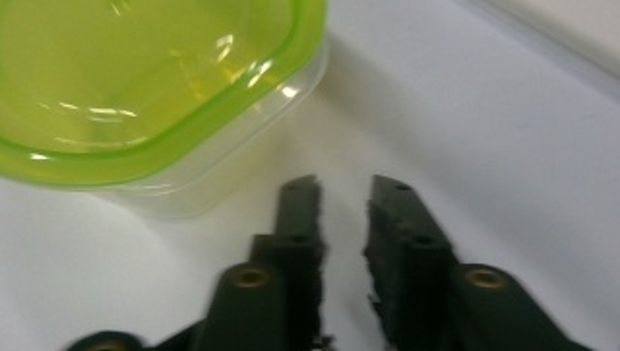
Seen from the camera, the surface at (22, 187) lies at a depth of 149 mm.
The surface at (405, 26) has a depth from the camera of 181 mm.
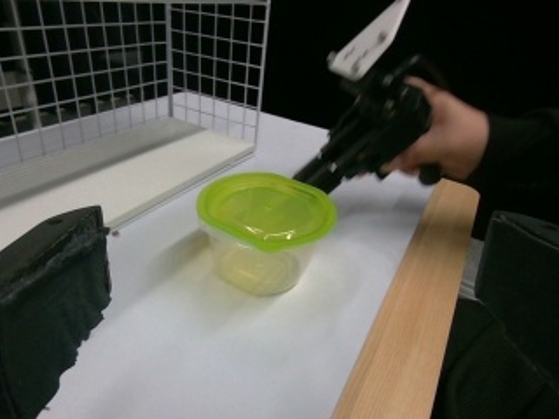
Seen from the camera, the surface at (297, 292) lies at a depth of 301 mm.
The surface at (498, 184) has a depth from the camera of 387 mm.
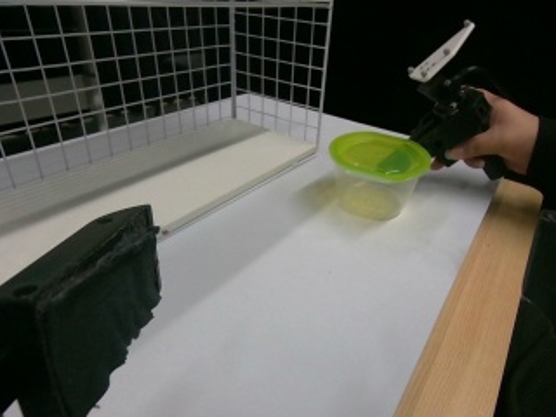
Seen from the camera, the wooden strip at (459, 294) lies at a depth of 329 mm.
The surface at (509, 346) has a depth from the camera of 306 mm.
